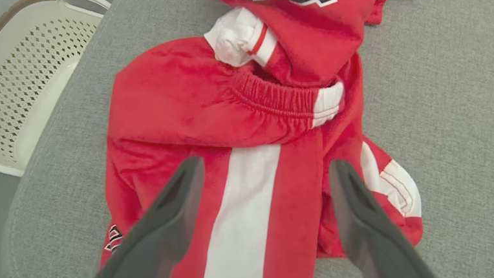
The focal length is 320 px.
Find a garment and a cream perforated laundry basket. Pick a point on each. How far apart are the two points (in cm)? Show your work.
Garment: at (257, 123), depth: about 18.6 cm
Cream perforated laundry basket: at (18, 97), depth: about 53.1 cm
Offset in the image plane: about 41.4 cm
Depth offset = 53.1 - 18.6 = 34.5 cm
Straight-line distance = sqrt(offset in the image plane^2 + depth offset^2) = sqrt(41.4^2 + 34.5^2) = 53.9 cm
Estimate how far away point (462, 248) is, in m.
0.225
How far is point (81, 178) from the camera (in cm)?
23.0
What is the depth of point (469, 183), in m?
0.238
